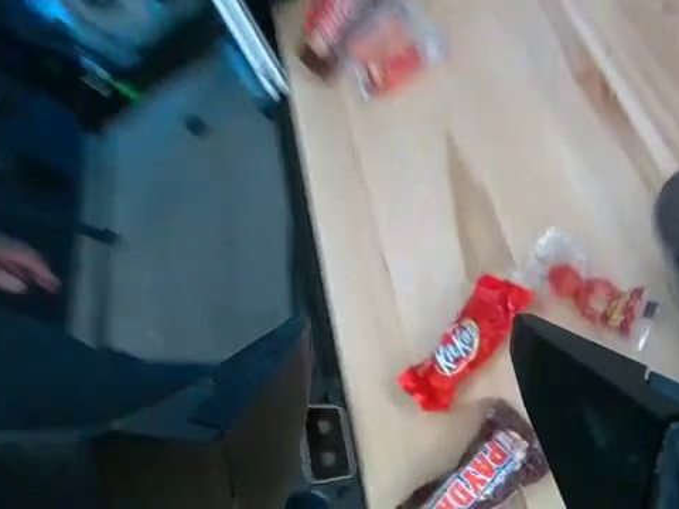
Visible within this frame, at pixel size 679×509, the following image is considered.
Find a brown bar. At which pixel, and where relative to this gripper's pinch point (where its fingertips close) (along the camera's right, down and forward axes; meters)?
[477,471], offset (0.051, 0.092, 0.121)

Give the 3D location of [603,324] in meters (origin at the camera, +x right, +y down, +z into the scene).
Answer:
(0.142, 0.038, 0.236)

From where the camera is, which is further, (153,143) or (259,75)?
(153,143)

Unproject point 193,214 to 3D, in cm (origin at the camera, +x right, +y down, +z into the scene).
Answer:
(-13.6, -3.8, 44.1)

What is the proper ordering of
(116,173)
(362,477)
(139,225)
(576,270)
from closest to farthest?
1. (576,270)
2. (362,477)
3. (139,225)
4. (116,173)

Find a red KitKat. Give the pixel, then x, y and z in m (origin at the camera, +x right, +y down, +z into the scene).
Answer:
(460, 348), at (0.068, 0.053, 0.253)

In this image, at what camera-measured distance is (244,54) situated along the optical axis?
1.417 ft

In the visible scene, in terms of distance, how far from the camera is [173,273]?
1.422 feet

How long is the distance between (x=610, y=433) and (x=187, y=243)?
41.2cm

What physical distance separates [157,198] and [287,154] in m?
0.17

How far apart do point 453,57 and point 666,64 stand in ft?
0.46

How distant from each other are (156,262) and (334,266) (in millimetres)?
205

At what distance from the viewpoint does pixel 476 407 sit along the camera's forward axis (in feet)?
0.85

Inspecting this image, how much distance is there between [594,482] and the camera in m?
0.07

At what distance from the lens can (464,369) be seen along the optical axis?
25.0cm

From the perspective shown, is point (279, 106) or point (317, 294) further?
point (279, 106)

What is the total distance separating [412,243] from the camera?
12.26 inches

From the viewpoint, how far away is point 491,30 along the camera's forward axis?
1.074 feet

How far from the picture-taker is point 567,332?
0.296 feet
